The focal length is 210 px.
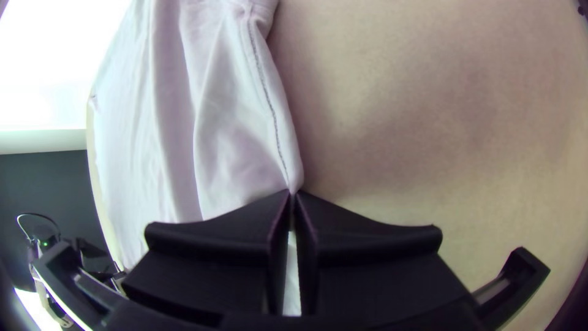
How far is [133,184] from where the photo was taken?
23.3 centimetres

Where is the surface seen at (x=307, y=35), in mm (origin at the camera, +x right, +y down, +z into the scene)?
(8, -60, 110)

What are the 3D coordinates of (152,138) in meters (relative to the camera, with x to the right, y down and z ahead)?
(-0.151, -0.002, 0.190)

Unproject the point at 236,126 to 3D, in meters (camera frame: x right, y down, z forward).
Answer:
(-0.034, -0.008, 0.124)

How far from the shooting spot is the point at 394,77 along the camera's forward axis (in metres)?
0.091

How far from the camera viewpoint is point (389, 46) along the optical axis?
0.090 meters

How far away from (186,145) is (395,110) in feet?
0.488

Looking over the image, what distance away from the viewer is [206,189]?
0.134m

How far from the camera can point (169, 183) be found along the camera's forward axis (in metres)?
0.153

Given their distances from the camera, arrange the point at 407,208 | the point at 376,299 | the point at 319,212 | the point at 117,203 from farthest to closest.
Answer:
the point at 117,203
the point at 407,208
the point at 319,212
the point at 376,299

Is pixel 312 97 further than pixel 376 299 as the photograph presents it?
Yes

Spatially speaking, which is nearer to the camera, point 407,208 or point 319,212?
point 319,212

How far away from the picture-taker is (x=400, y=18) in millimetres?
86

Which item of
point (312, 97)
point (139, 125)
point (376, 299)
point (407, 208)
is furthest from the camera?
point (139, 125)

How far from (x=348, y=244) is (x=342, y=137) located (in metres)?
0.073

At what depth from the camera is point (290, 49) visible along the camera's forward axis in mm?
115

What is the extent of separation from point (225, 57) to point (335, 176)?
0.321 feet

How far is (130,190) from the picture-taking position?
24.3cm

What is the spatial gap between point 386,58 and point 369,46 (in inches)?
0.43

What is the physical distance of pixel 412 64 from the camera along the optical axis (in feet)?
0.282

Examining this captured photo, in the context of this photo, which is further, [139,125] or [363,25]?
[139,125]

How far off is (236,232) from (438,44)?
0.116m

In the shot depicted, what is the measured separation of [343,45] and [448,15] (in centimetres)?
6.4
